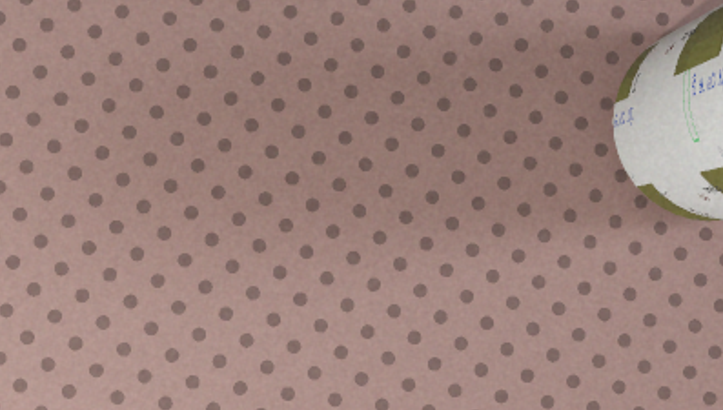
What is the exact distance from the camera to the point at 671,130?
17.20 inches

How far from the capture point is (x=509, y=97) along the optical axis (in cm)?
50.4

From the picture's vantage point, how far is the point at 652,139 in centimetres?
45.7

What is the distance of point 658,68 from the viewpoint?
454 millimetres

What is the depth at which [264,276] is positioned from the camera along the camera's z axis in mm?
495
